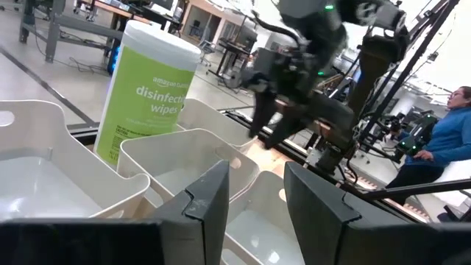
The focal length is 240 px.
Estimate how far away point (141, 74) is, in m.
0.301
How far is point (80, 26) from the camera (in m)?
2.855
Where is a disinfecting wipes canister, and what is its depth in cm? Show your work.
Location: (157, 59)
Endpoints: (110, 88), (179, 111)
Apparent size = sqrt((179 - 110)^2 + (111 - 88)^2) = 73 px
Physical size: about 9.7 cm
Depth = focal length * physical size / apparent size = 240 * 9.7 / 73 = 31.9 cm
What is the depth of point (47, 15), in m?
3.151
